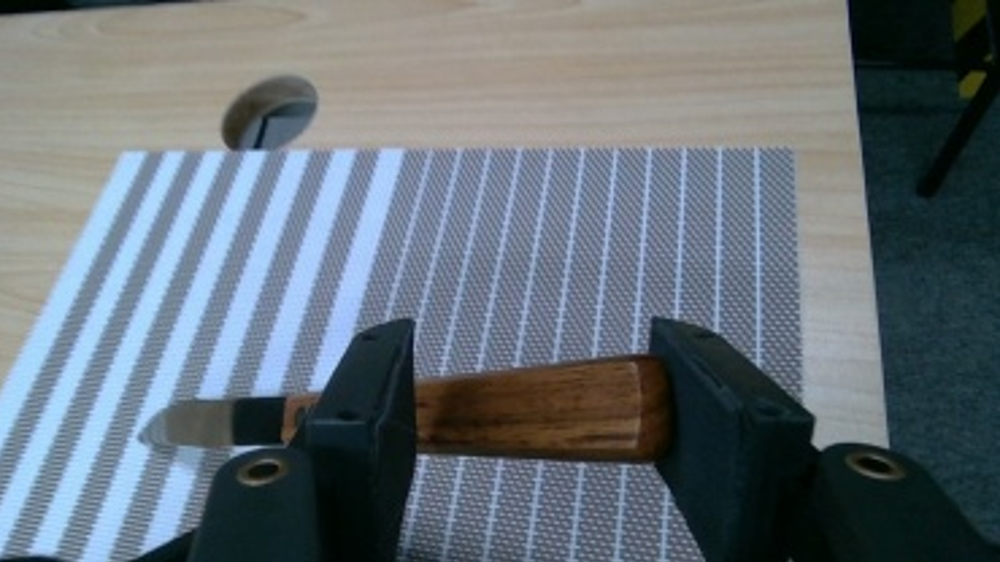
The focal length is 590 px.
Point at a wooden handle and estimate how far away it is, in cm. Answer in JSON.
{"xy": [577, 412], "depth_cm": 9.3}
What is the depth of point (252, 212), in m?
0.26
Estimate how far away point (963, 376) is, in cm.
79.1
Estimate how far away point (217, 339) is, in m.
0.23
